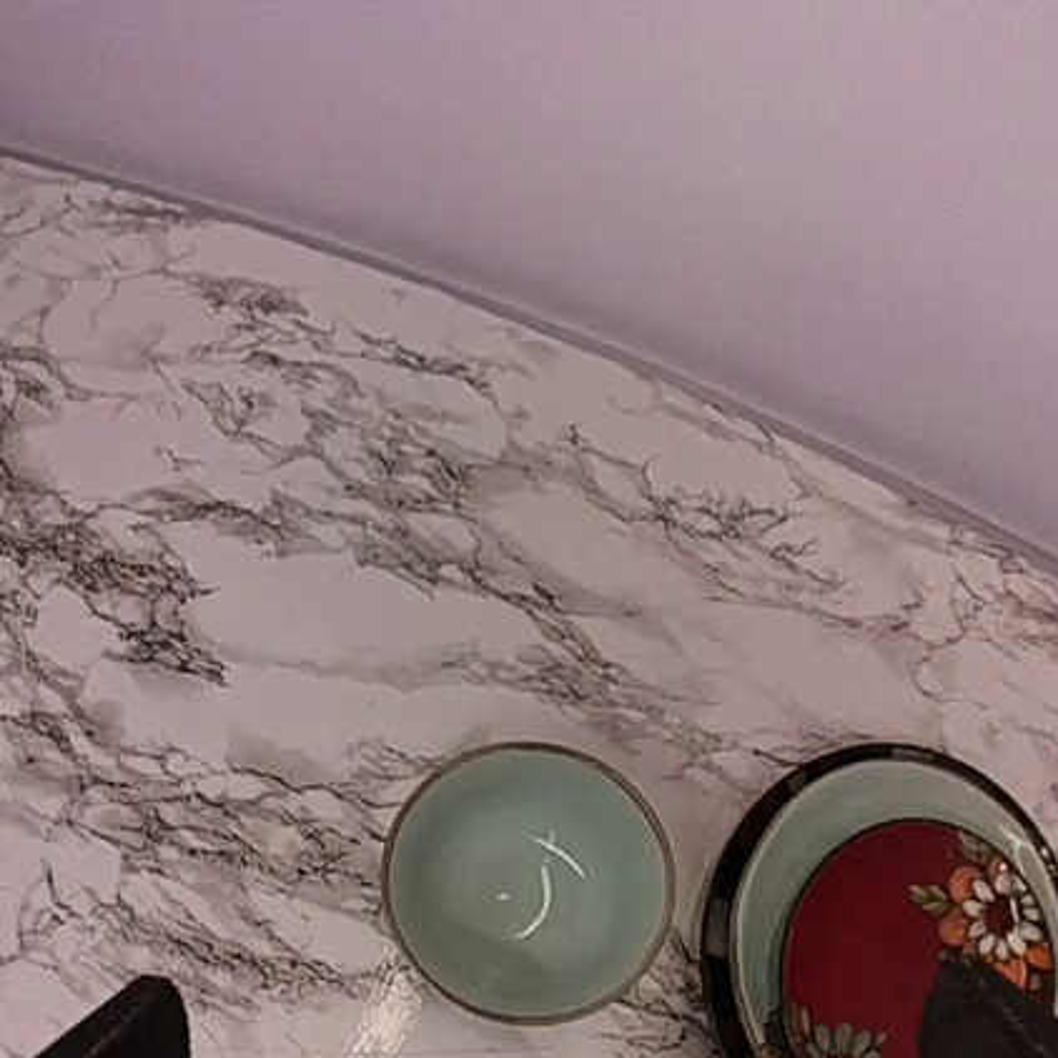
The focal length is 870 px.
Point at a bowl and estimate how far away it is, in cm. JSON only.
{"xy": [525, 878], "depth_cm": 37.3}
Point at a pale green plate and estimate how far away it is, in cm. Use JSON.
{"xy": [813, 841], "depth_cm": 39.4}
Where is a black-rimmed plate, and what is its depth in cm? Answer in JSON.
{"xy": [720, 966], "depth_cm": 36.1}
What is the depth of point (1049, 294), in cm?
42.2
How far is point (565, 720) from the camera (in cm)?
44.1
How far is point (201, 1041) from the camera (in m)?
0.335
